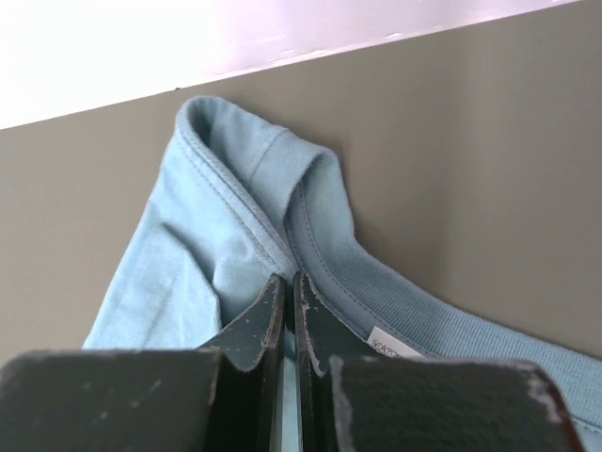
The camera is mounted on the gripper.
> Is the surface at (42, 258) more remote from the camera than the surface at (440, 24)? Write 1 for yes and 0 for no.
1
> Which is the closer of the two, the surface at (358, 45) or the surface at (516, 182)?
the surface at (516, 182)
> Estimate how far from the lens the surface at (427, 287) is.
about 134 millimeters
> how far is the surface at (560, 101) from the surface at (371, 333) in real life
about 102 millimeters
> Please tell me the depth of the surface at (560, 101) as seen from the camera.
about 119 millimeters
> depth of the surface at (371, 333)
about 138 millimeters
